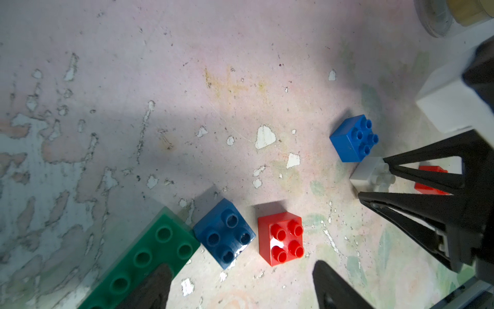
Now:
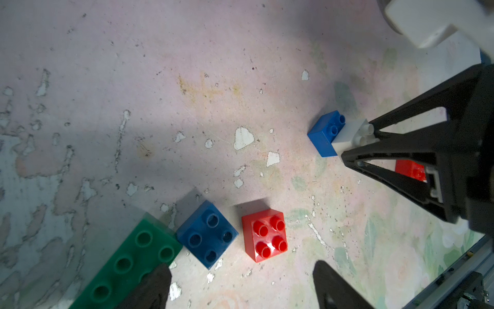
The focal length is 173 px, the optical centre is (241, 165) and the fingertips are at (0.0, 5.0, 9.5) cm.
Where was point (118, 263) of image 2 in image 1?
[138, 256]
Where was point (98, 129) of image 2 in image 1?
[122, 118]
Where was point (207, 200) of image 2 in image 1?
[225, 198]
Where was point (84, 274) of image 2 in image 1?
[102, 263]
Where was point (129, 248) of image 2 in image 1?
[149, 242]
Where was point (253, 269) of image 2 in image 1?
[266, 272]
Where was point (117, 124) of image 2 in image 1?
[142, 114]
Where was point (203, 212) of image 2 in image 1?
[222, 210]
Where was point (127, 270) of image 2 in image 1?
[146, 264]
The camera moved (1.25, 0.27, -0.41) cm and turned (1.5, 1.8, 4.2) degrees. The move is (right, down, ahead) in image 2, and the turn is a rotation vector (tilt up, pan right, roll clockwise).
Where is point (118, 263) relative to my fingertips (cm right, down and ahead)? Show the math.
In image 1: (138, 256)
Lens distortion: small
With the camera's turn undone = (138, 256) rotated by (-1.5, -1.8, -4.2) degrees = (136, 271)
Parallax in x = 136 - 118 = 18 px
Pixels from centre = 136 - 241 = -105 px
Depth = (focal length * move right - pixels from centre * move ahead) / parallax = (173 * 1.25 - (-105) * (-0.41)) / 18 = (216.25 - 43.05) / 18 = 173.2 / 18 = 9.6 cm
Right of the camera ≈ -6.8 cm
Down from the camera ≈ 5.1 cm
Offset = (right, down, depth) - fingertips = (-6.8, 5.1, 9.6) - (0.0, 5.0, 9.5) = (-6.8, 0.1, 0.1) cm
If I closed now, would that point be between the fingertips? no
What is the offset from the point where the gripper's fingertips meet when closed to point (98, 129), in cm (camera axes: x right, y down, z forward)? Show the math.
In image 1: (122, 118)
Lens distortion: small
With the camera's turn undone = (122, 118) rotated by (-1.5, -1.8, -4.2) degrees = (112, 131)
Parallax in x = 112 - 98 = 14 px
Pixels from centre = 112 - 241 = -129 px
Depth = (focal length * move right - pixels from centre * move ahead) / parallax = (173 * 1.25 - (-129) * (-0.41)) / 14 = (216.25 - 52.89) / 14 = 163.36 / 14 = 11.7 cm
Right of the camera = (x - centre x) * depth / focal length = (98 - 241) * 11.7 / 173 = -9.7 cm
Down from the camera = (y - centre y) * depth / focal length = (129 - 165) * 11.7 / 173 = -2.4 cm
Offset = (right, down, depth) - fingertips = (-9.7, -2.4, 11.7) - (0.0, 5.0, 9.5) = (-9.7, -7.4, 2.2) cm
If I closed now, would that point be between the fingertips? no
